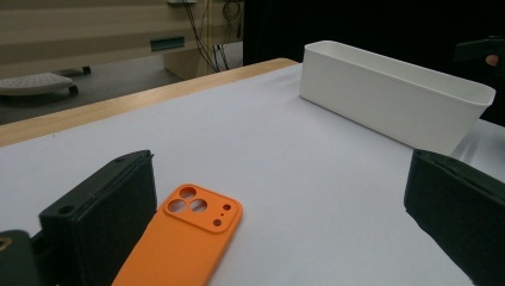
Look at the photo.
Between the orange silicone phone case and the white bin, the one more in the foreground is the orange silicone phone case.
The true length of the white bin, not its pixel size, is 250 mm.
